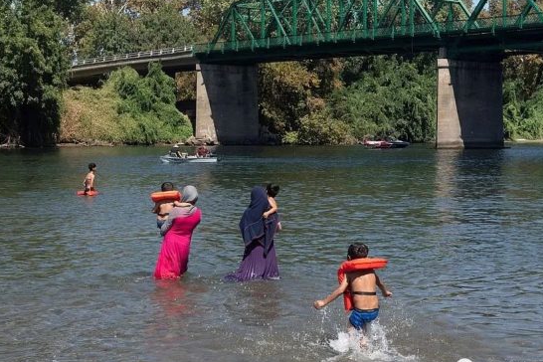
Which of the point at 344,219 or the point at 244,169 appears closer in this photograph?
the point at 344,219

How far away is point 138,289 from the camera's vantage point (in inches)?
683

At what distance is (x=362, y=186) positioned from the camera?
44926mm

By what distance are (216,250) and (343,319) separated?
316 inches

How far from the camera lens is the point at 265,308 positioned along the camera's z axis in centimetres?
1574

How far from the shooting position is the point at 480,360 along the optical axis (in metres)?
12.6

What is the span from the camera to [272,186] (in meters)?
17.3

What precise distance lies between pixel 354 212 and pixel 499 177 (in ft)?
71.5

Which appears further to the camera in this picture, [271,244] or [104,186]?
[104,186]

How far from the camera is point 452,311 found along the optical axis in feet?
51.0

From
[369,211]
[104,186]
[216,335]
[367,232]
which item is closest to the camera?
[216,335]

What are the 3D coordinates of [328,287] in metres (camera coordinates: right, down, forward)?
(1.12, 2.09, 17.77)

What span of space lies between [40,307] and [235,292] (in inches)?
141

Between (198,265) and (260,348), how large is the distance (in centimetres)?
729

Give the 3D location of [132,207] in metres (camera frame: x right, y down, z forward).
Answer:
(-5.13, 0.97, 33.57)

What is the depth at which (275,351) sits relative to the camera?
13.1 meters

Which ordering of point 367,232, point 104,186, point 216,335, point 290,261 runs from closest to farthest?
point 216,335
point 290,261
point 367,232
point 104,186

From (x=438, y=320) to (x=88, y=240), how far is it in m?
12.2

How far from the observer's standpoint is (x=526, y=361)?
1256 centimetres

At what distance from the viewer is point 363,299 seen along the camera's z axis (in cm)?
1238

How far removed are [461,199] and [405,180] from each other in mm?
11578

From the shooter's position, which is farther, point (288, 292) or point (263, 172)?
point (263, 172)

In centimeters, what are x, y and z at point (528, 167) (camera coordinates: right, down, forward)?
(1734, -91, 6140)
